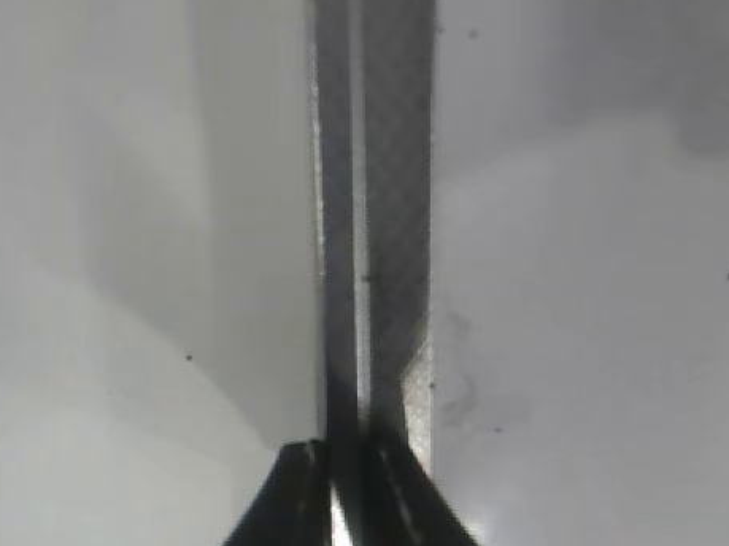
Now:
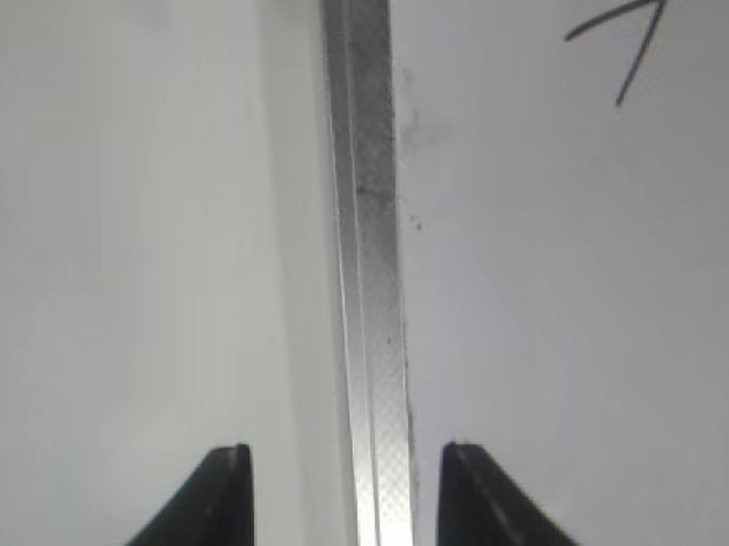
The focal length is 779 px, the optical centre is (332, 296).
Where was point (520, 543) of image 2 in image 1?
on the gripper
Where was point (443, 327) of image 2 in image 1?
out of view
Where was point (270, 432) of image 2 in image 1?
out of view
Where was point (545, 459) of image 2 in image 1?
out of view
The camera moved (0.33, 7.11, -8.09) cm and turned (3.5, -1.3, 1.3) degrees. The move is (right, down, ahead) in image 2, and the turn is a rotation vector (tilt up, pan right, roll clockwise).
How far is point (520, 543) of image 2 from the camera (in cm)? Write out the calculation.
Same point in image 1: it moves with the camera, so can't triangulate
Depth ≈ 8.7 cm
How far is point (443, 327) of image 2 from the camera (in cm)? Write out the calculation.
Same point in image 1: out of view, so can't triangulate
Depth ≈ 25.0 cm
